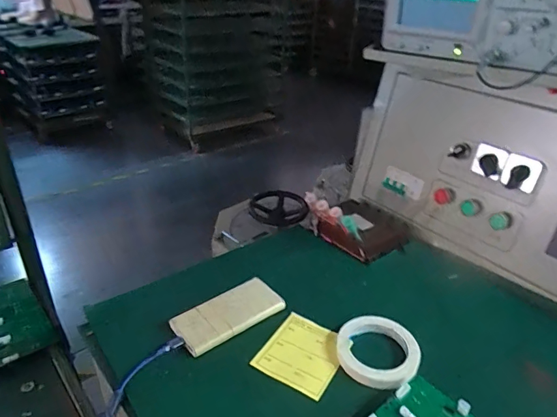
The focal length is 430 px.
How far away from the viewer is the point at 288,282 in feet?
2.188

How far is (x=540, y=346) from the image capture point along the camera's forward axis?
0.585 metres

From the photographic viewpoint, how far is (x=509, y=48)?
0.568 m

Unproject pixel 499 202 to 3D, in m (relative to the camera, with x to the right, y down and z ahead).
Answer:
(0.345, -0.010, 0.675)

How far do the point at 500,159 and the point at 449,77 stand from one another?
15.0 centimetres

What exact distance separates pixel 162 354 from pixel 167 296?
0.106 meters

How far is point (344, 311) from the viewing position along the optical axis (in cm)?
63.2

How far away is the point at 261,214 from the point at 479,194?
60.7 cm

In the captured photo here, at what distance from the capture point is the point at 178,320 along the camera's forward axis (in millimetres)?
589

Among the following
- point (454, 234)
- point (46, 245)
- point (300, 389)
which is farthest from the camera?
point (46, 245)

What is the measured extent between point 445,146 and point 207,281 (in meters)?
0.468

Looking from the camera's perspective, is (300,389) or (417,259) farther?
(417,259)

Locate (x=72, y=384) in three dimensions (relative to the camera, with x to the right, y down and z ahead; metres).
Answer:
(-0.366, 0.314, 0.769)

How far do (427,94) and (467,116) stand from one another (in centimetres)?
8.8

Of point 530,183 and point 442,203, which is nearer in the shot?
point 530,183

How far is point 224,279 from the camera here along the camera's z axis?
0.668 m

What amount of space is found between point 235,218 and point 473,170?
67.1cm

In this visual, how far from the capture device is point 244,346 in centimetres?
56.8

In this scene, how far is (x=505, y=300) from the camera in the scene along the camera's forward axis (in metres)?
0.650

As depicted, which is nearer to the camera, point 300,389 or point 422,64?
point 300,389

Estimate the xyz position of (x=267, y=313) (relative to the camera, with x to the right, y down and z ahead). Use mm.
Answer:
(-16, 149, 614)

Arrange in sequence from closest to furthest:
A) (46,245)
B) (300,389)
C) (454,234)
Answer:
1. (300,389)
2. (454,234)
3. (46,245)

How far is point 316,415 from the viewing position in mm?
491
